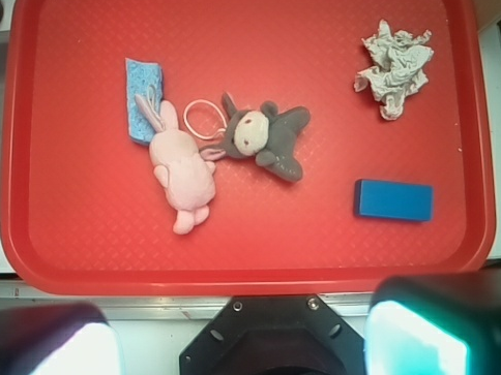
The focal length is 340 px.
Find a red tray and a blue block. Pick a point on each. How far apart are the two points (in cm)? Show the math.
Red tray: at (27, 213), depth ~ 28.3 cm
Blue block: at (392, 199), depth ~ 27.9 cm
Offset across the image ~ 30.7 cm
Depth offset = 28.3 - 27.9 = 0.4 cm
Straight-line distance = sqrt(offset across the image**2 + depth offset**2) = sqrt(30.7**2 + 0.4**2) = 30.7 cm
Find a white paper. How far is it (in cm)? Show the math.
Position in the image: (392, 66)
Edge pixels: (370, 67), (428, 78)
Size in the image = sqrt((428 - 370)**2 + (78 - 67)**2) = 59 px
Real size ~ 5.1 cm
Depth = focal length * real size / size in the image = 340 * 5.1 / 59 = 29.4 cm
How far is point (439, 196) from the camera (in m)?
0.292
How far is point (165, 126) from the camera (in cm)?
27.3
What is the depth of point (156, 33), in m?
0.297
